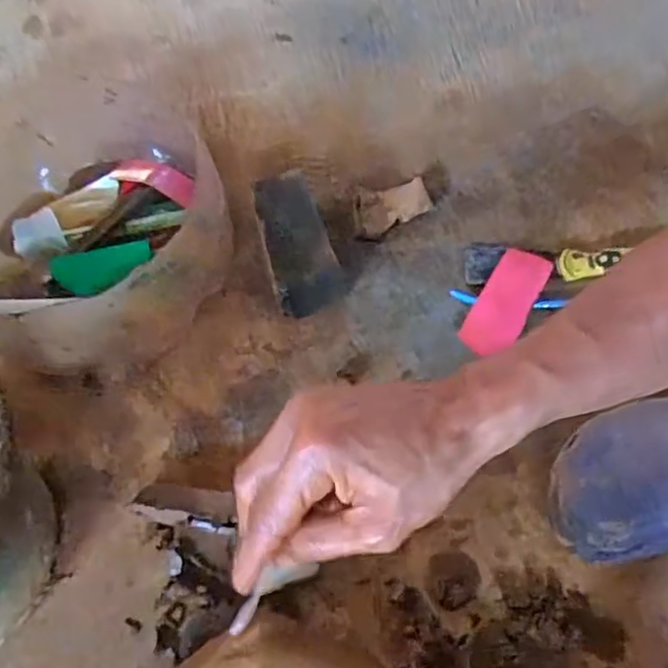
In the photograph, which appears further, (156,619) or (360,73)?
(360,73)

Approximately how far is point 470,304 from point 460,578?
22.8cm

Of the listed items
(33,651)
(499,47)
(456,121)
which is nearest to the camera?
(33,651)

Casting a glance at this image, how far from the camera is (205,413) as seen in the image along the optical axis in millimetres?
550

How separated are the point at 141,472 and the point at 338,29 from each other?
0.53 m

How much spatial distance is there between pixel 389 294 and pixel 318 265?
68mm

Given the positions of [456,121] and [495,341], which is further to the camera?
[456,121]

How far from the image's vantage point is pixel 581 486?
0.43m

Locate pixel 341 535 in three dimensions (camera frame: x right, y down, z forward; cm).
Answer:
(0.4, 9.9, 31.2)

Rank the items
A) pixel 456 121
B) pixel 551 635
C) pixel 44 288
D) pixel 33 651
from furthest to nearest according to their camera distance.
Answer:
pixel 456 121, pixel 44 288, pixel 33 651, pixel 551 635

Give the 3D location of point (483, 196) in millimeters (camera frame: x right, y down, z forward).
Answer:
(144, -131, 620)

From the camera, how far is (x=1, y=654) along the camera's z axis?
473mm

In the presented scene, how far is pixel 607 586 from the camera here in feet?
1.44

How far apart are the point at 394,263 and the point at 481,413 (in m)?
0.29

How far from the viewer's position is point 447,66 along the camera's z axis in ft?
2.32

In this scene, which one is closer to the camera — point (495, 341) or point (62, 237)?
point (495, 341)

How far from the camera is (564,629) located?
0.43 metres

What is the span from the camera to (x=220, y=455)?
0.53m

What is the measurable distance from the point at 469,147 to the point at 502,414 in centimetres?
39.3

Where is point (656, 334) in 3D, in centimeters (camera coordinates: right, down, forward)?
(16.8, 0.0, 32.6)

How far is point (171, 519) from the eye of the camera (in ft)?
1.61

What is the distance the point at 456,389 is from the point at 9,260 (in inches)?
18.37

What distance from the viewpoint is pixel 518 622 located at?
43.1cm
